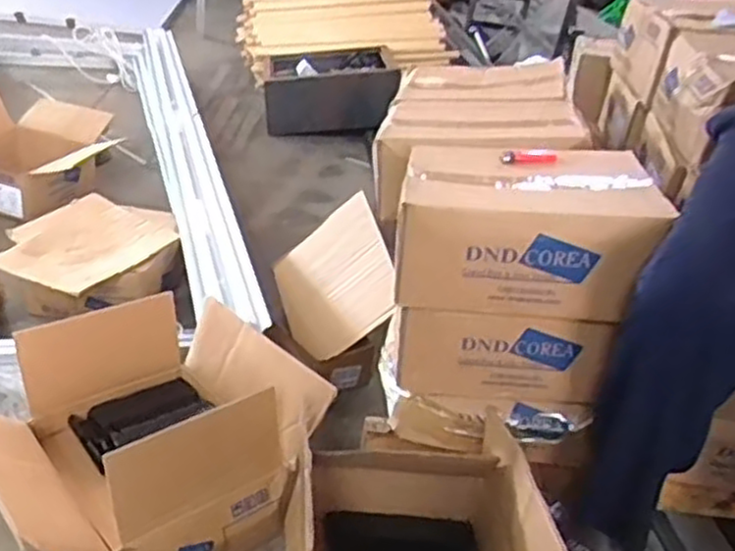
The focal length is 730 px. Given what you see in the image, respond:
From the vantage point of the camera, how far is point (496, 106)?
4.825 ft

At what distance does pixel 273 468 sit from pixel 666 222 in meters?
0.602

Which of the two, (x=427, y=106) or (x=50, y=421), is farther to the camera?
(x=427, y=106)

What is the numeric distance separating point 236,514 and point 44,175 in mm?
1394

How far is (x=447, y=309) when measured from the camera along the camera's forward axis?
3.162 ft

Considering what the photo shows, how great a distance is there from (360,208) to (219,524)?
0.757 metres

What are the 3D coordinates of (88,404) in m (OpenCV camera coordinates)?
(-0.458, 0.212, 1.128)

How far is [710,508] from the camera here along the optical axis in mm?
1145

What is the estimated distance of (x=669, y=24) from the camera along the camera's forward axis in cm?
149.4

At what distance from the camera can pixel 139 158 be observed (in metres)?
2.622

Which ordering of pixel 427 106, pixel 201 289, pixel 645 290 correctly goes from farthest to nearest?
1. pixel 427 106
2. pixel 201 289
3. pixel 645 290

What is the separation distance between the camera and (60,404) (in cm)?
109.6

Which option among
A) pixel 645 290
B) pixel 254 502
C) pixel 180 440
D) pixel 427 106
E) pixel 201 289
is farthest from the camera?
pixel 427 106

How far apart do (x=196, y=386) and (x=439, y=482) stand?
1.440ft

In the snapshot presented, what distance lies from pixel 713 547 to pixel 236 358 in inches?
31.14

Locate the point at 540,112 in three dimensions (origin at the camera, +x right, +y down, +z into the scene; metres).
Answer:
(0.307, -0.288, 1.440)

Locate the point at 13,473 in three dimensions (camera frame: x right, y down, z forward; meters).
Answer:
(-0.447, 0.248, 0.845)

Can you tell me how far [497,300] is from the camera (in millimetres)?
948

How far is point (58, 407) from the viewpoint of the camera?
109.4cm

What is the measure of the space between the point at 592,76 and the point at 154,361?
132.9 cm

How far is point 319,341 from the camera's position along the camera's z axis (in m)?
1.476

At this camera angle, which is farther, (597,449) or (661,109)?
(661,109)
